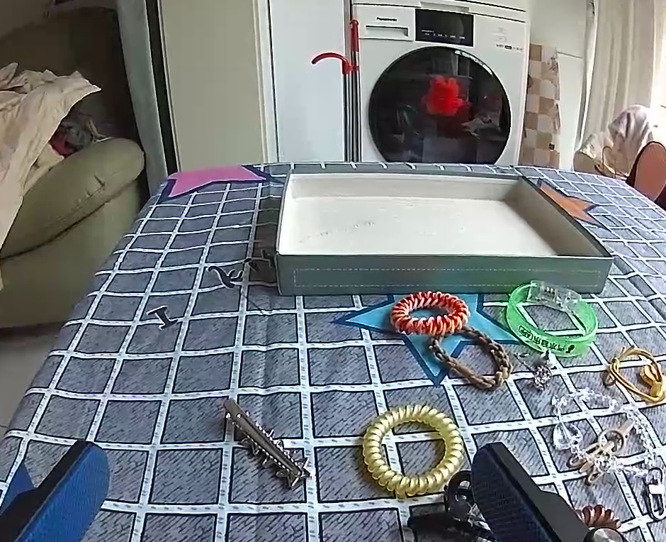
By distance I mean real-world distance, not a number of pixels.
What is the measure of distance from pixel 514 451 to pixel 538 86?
153.7cm

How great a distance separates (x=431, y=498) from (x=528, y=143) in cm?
156.6

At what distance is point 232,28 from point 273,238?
854mm

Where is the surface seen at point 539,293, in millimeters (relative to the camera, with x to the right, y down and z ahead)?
(166, 14, 324)

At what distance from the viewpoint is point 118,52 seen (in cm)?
115.1

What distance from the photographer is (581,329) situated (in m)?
0.300

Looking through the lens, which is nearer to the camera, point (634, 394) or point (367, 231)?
point (634, 394)

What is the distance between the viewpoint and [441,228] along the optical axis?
17.06 inches

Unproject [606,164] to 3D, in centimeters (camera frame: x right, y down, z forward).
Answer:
(78.2, -32.2, 105.1)

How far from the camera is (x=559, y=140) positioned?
1.456m

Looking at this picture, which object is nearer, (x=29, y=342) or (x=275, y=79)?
(x=29, y=342)

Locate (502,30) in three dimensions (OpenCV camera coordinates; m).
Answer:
(0.575, -0.804, 1.222)

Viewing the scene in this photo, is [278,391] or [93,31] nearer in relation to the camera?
[278,391]

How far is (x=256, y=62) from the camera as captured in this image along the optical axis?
1.046m

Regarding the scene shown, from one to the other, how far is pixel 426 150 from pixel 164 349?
51.87 inches

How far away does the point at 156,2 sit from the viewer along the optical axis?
951 millimetres

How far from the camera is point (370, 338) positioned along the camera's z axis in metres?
0.289

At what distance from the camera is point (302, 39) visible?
4.216 ft

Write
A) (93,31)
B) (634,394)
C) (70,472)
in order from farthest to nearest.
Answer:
(93,31)
(634,394)
(70,472)

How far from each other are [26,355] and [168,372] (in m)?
1.106

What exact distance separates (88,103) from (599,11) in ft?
5.579

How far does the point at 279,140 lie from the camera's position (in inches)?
57.74

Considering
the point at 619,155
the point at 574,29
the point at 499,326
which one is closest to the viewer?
the point at 499,326
